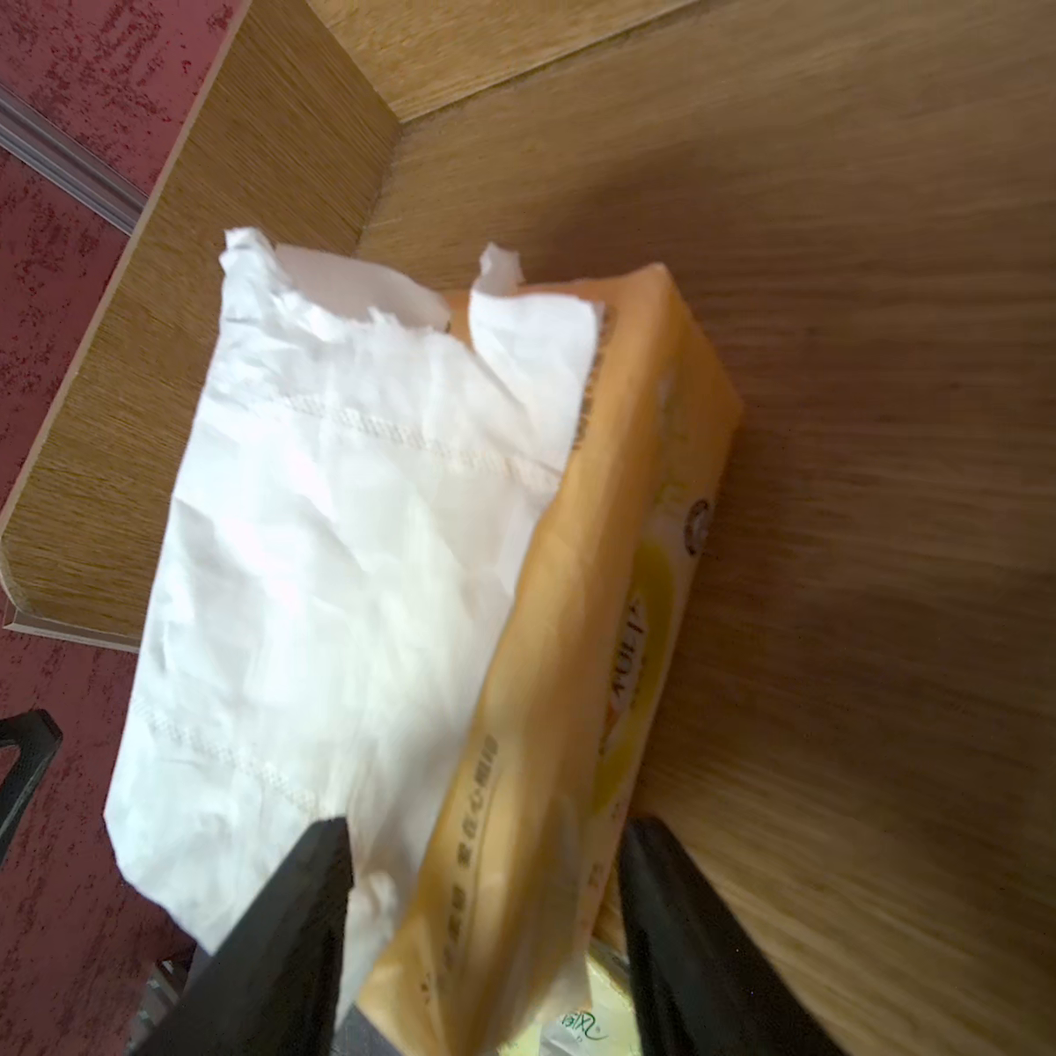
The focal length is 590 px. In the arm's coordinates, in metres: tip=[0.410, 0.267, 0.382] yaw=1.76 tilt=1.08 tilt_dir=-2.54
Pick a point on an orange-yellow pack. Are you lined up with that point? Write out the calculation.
Orange-yellow pack: pixel (482, 962)
Where the gripper would land if lowered straight down: (479, 855)
Gap right in the image: about -0.001 m
Gap up in the image: about -0.014 m
Image right, in the arm's axes = (cos(yaw), sin(yaw)) = (cos(1.76), sin(1.76)) = (-0.188, 0.982)
Image up, in the arm's axes = (-sin(yaw), cos(yaw)) = (-0.982, -0.188)
Move = gap right * image right + gap up * image up = -0.001 * (-0.188, 0.982) + (-0.014) * (-0.982, -0.188) = (0.014, 0.002) m
Goal = tip + move = (0.410, 0.267) + (0.014, 0.002) = (0.424, 0.269) m
Length of the move = sqrt(0.014^2 + 0.002^2) = 0.014 m
Lined up (within 0.02 m)? 0.014 < 0.02, so yes
